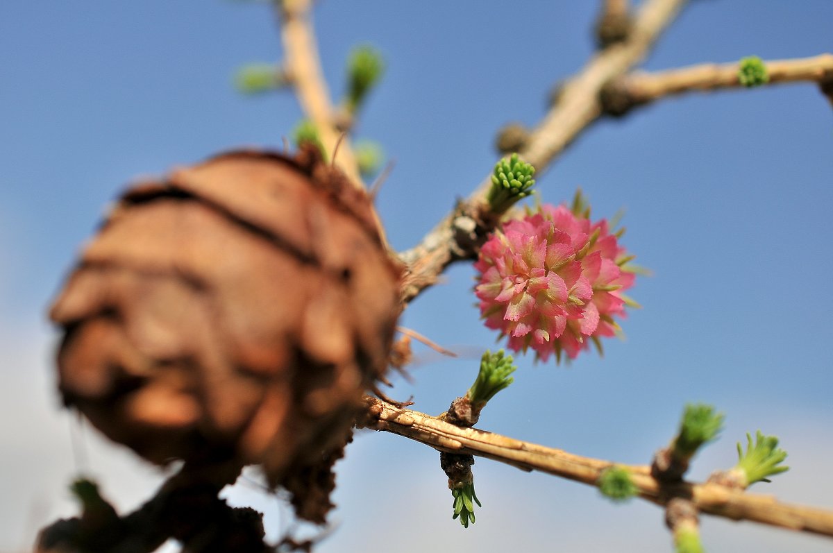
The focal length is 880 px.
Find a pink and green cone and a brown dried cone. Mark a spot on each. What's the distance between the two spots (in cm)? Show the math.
Pink and green cone: at (553, 282), depth: about 8.7 cm
Brown dried cone: at (230, 313), depth: about 6.1 cm
Gap across the image: about 2.6 cm
Depth gap = 8.7 - 6.1 = 2.6 cm
Distance = sqrt(gap across the image^2 + depth gap^2) = sqrt(2.6^2 + 2.6^2) = 3.7 cm
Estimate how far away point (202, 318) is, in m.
0.06
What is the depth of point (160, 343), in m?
0.06
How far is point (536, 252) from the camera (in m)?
0.09
